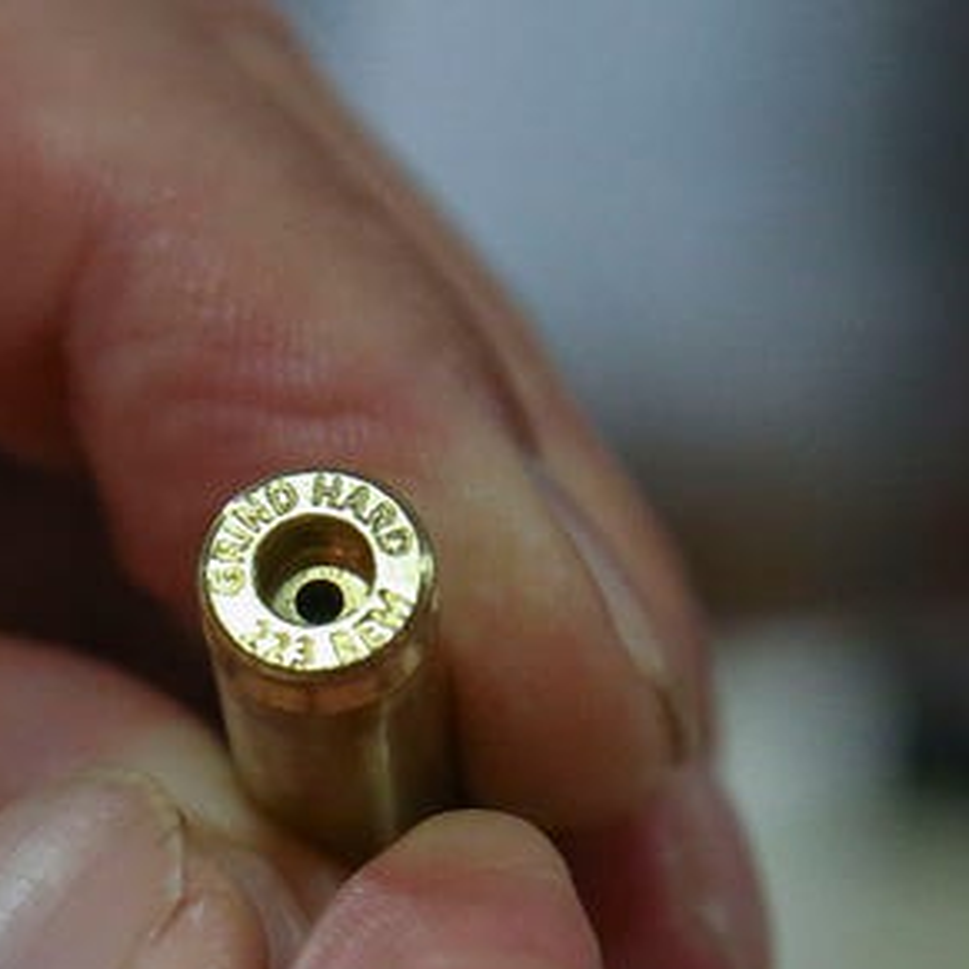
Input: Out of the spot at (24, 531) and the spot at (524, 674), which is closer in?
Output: the spot at (524, 674)
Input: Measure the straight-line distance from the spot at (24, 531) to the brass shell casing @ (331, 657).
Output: 6.8 centimetres
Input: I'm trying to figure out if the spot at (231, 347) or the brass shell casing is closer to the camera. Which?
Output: the brass shell casing
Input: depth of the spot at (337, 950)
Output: 15.4 centimetres
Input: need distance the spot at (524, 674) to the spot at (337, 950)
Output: 2.2 centimetres
